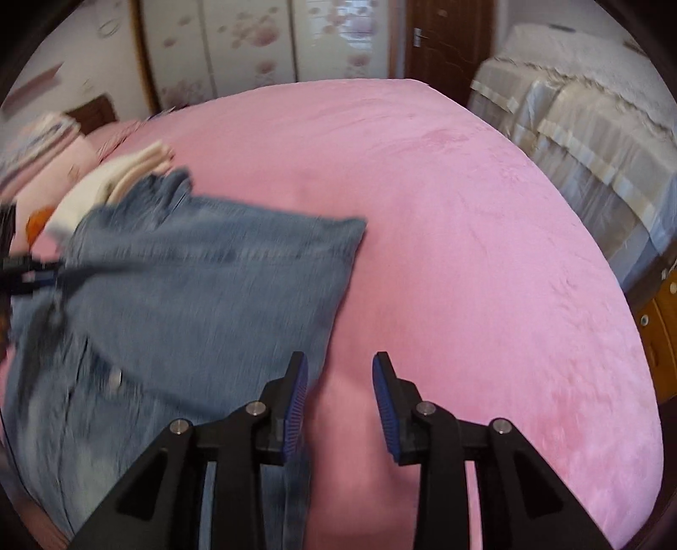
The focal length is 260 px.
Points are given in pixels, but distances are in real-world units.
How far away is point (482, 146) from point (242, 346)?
0.538 m

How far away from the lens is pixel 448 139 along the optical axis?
0.420 m

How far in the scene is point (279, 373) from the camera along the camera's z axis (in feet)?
0.537

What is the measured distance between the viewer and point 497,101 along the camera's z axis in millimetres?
989

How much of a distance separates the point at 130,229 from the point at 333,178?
0.316m

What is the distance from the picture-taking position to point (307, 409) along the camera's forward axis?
0.162 meters

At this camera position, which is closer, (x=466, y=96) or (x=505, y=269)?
(x=505, y=269)

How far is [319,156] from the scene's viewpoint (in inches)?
14.95

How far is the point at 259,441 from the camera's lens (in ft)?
0.223

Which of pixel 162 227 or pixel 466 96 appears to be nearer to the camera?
pixel 162 227

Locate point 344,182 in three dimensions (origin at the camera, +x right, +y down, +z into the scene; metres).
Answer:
(0.006, -0.142, 0.322)

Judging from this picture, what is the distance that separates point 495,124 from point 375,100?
0.968 metres

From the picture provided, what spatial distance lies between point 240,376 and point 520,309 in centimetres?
24.0

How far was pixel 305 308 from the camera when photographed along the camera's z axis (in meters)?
0.192

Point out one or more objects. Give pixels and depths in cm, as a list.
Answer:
- jeans (203,296): 21.6 cm
- pink bed (486,237): 24.9 cm

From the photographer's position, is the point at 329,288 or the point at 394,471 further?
the point at 329,288

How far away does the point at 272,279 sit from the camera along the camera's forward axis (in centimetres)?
21.7

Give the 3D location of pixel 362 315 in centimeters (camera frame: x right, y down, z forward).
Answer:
(1.8, 1.9, 20.2)
